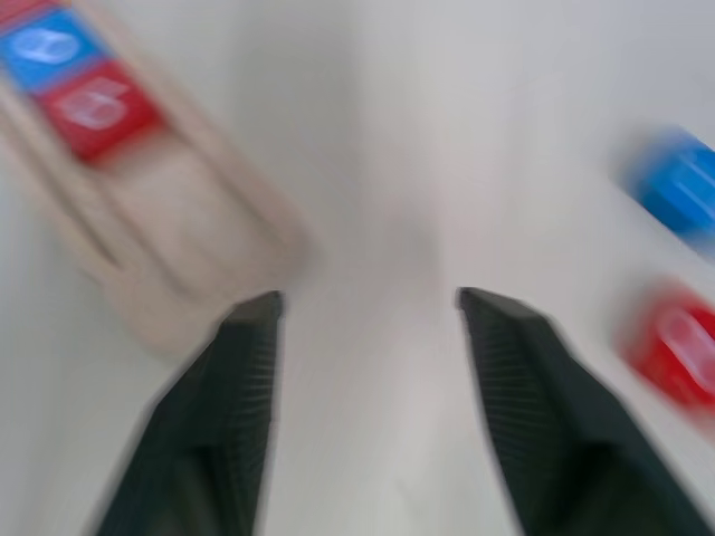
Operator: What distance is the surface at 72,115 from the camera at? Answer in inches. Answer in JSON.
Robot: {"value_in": 5.9}
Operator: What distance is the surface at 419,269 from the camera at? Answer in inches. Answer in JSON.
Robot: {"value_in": 5.6}
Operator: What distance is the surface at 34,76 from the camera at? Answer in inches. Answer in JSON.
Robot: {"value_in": 6.0}
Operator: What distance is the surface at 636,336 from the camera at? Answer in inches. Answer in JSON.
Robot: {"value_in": 5.3}
